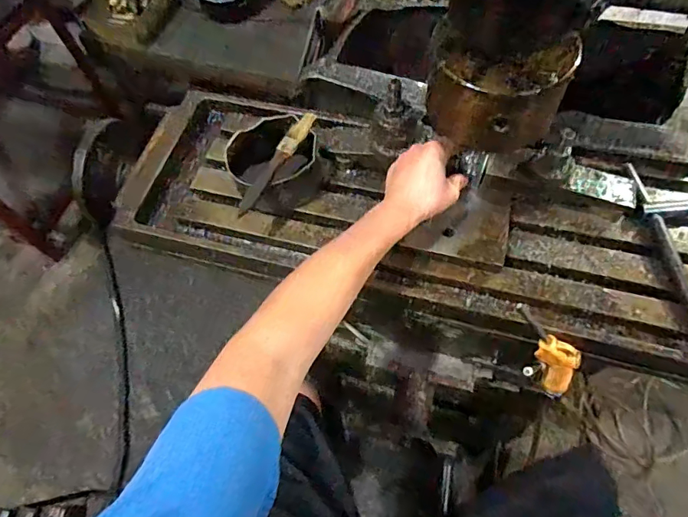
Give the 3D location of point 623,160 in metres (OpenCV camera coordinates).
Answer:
(0.344, -0.120, 0.586)

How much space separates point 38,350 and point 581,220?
161.6cm

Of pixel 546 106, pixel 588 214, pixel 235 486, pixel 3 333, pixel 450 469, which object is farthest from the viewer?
pixel 3 333

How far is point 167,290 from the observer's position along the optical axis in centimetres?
158.7

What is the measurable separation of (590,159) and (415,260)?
10.38 inches

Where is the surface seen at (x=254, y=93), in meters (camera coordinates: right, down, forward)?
(-0.304, -0.559, 1.620)

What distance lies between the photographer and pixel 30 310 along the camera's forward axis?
1.55 meters

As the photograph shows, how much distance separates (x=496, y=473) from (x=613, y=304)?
29.8 centimetres

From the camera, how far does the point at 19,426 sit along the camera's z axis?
55.22 inches

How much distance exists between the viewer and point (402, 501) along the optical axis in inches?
25.07

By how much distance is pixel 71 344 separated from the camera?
5.062 ft

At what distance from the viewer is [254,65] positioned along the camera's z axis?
1543mm

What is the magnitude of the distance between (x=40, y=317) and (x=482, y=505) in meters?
1.50

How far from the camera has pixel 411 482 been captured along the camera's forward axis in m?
0.65

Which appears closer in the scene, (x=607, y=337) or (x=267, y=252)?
(x=607, y=337)

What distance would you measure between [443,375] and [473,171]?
11.15 inches

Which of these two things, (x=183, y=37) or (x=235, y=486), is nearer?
(x=235, y=486)

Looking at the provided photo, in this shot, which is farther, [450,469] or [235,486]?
[450,469]

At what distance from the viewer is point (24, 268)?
5.333 feet

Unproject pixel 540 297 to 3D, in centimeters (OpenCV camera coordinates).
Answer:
(21.2, 4.2, 51.4)

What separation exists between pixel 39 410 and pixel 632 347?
1.59 metres

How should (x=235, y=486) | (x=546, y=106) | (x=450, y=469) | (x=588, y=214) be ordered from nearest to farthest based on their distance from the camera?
1. (x=235, y=486)
2. (x=546, y=106)
3. (x=588, y=214)
4. (x=450, y=469)

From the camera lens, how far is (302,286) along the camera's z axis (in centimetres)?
39.4
